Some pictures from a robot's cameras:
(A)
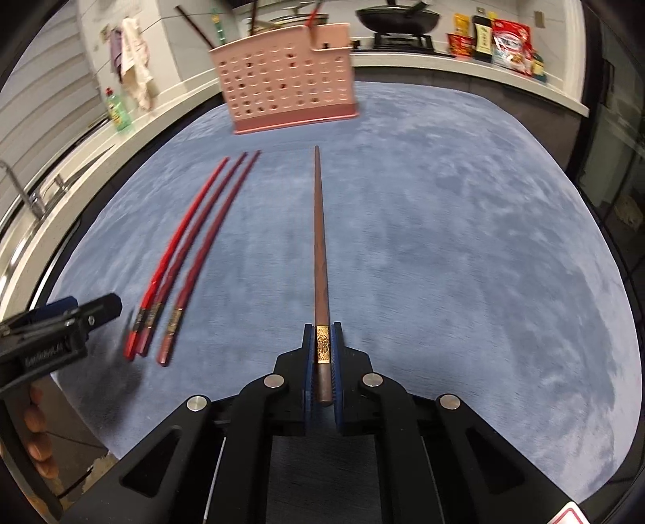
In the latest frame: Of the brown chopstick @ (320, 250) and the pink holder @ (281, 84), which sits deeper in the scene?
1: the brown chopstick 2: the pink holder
2
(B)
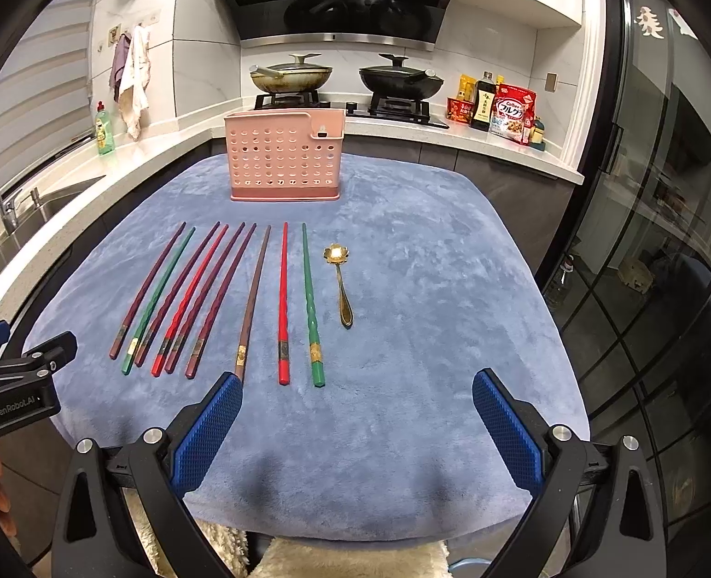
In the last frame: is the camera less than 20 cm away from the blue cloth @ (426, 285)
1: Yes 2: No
2
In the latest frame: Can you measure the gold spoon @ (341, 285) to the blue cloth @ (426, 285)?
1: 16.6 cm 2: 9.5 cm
2
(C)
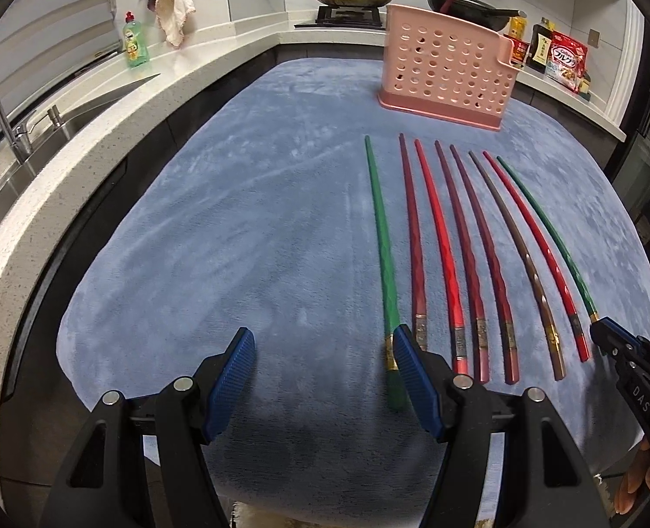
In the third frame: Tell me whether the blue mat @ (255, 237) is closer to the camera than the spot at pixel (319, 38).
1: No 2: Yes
2
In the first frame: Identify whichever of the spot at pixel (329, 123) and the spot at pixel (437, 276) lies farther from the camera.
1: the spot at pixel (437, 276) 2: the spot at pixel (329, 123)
2
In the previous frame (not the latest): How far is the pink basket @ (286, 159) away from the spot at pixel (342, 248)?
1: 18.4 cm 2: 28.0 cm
1
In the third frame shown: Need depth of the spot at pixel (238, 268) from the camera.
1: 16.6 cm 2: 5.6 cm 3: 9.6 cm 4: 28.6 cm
1
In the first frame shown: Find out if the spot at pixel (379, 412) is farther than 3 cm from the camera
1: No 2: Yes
2
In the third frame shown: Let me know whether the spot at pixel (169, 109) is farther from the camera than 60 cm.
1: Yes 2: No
2
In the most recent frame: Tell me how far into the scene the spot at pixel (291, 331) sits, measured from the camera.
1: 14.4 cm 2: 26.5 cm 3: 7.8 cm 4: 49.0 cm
1
